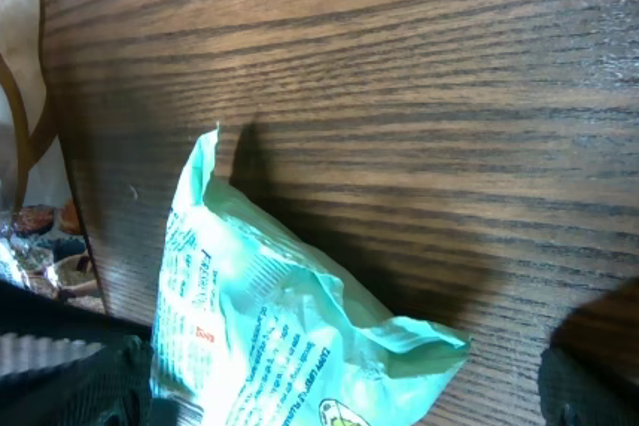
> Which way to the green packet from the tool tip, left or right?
left
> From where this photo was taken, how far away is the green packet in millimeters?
roughly 102 mm
